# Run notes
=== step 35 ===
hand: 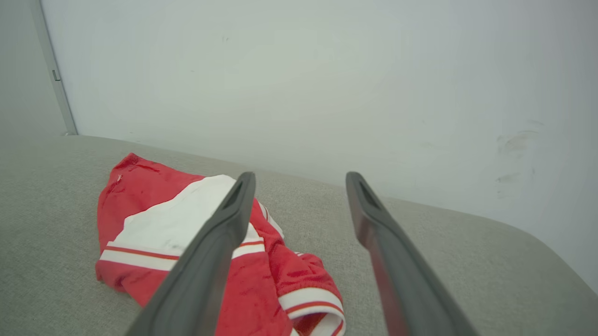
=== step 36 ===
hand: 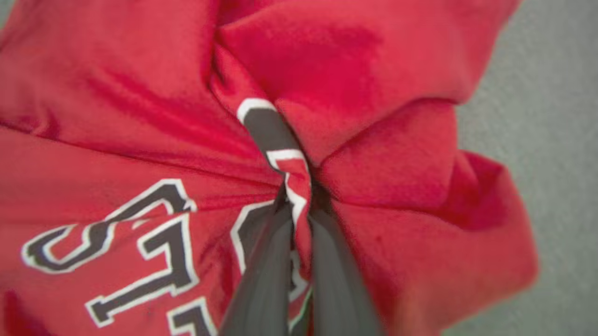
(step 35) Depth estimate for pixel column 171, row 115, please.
Roughly 69.4 centimeters from the viewpoint.
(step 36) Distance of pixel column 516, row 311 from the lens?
Maybe 10.8 centimeters.
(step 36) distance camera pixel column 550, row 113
10.8 centimeters.
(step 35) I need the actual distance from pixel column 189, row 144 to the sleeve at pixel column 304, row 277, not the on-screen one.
They're about 65.2 centimeters apart.
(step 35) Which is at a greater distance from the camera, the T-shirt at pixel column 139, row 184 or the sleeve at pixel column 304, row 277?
It's the T-shirt.
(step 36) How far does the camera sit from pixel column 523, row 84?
Maybe 10.4 centimeters.
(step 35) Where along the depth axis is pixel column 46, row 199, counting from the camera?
Approximately 29.9 centimeters.
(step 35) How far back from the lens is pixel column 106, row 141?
52.6 centimeters, roughly.
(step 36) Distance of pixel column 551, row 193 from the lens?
I'd say 10.9 centimeters.
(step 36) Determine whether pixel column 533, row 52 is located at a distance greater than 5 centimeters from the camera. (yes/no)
Yes
